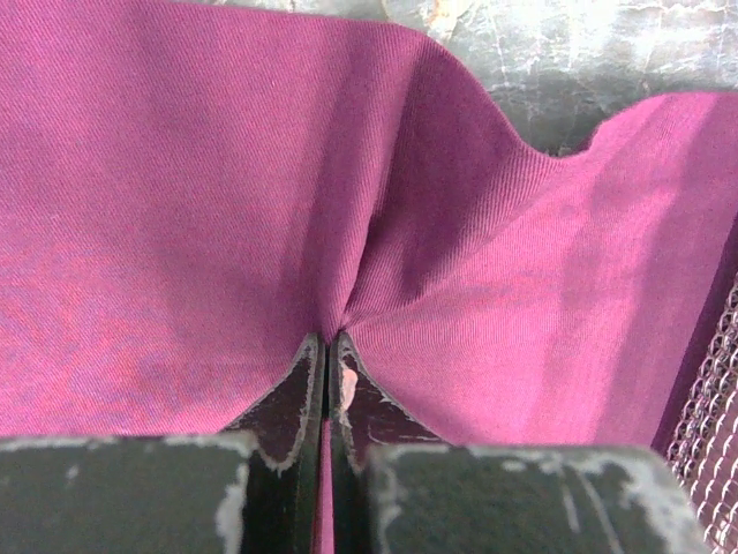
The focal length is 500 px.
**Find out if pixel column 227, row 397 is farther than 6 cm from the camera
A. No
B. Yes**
B. Yes

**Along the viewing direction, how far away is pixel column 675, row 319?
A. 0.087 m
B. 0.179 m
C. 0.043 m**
B. 0.179 m

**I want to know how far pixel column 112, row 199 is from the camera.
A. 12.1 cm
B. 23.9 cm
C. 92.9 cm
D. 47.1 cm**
A. 12.1 cm

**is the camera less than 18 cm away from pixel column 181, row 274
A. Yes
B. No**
A. Yes

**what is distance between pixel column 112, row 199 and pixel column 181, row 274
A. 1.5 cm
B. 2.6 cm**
B. 2.6 cm

